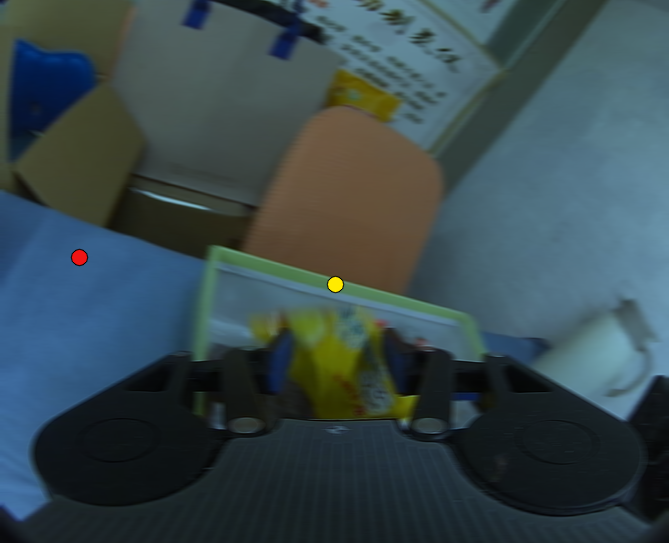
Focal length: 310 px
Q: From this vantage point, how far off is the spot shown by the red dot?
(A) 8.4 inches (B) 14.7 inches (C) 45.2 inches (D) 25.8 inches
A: A
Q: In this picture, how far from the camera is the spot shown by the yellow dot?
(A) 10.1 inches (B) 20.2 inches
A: A
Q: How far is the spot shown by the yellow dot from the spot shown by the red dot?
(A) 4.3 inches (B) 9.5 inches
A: B
